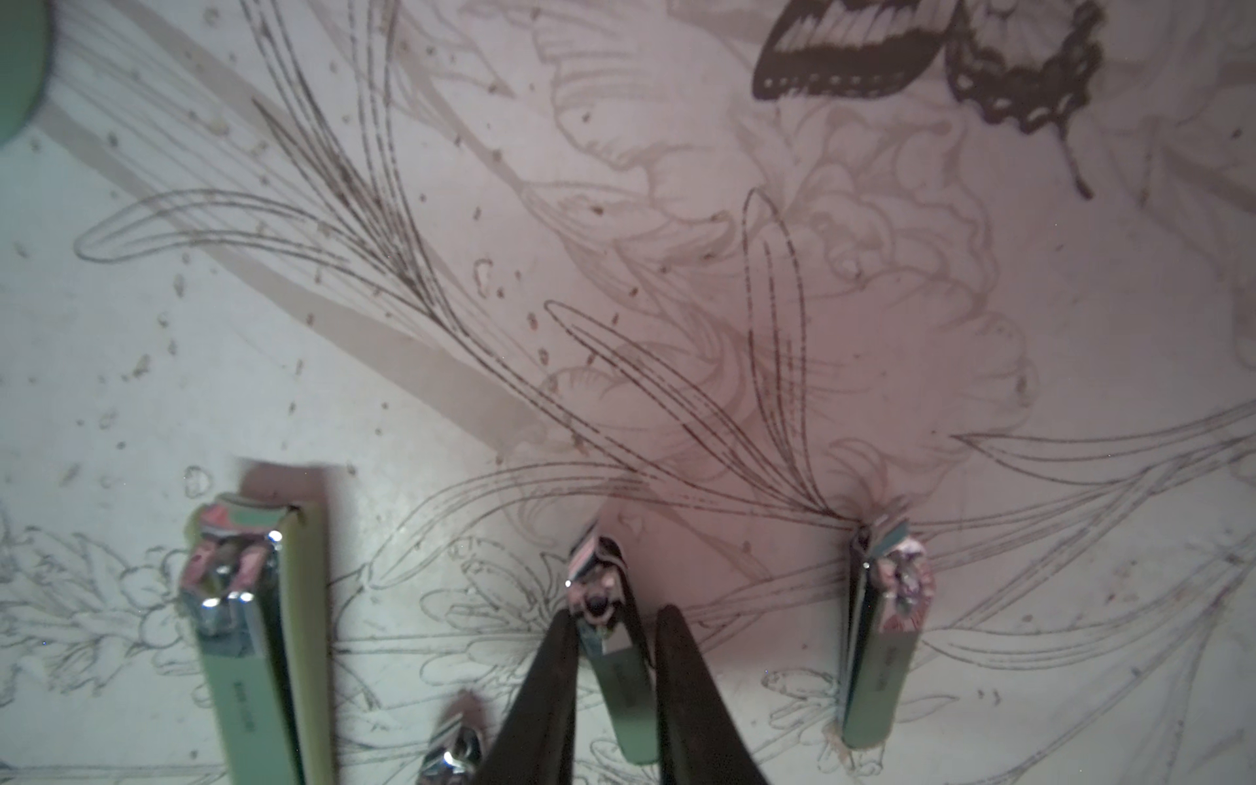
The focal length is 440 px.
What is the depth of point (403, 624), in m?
0.097
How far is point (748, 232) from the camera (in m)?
0.084
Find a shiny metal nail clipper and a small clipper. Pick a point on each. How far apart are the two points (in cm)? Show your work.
Shiny metal nail clipper: pixel (891, 576), depth ≈ 8.5 cm
Small clipper: pixel (255, 574), depth ≈ 7.8 cm
Gap in the image plane ≈ 11.8 cm
Depth gap = 8.5 − 7.8 = 0.7 cm
Total distance = √(gap in the image plane² + depth gap²) = √(11.8² + 0.7²) = 11.8 cm
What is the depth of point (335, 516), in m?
0.091
